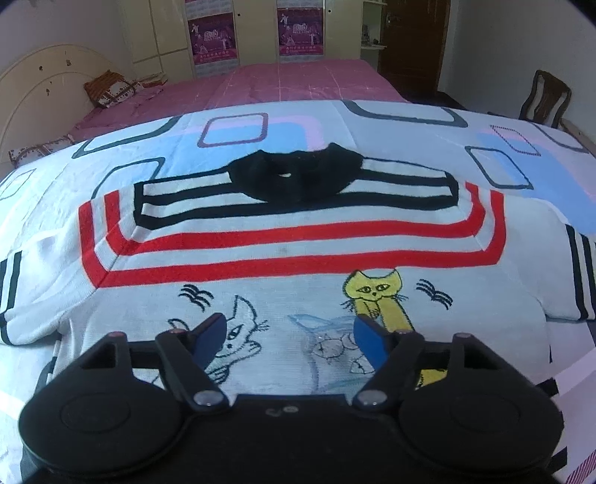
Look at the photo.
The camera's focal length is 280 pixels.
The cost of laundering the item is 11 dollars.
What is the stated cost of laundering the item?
11 dollars
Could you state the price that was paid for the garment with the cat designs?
The price of the garment cannot be determined from the photo.
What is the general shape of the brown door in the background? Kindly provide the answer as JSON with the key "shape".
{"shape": "rectangular"}
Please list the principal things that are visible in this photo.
The photo shows a sweater, a patterned sheet, a pink-covered bed, pillows, cabinets, a door, a chair and a black gripper with blue pads.
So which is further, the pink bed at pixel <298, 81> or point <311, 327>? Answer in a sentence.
For the pink bed at pixel <298, 81> versus point <311, 327>, the deeper object is the pink bed at pixel <298, 81>.
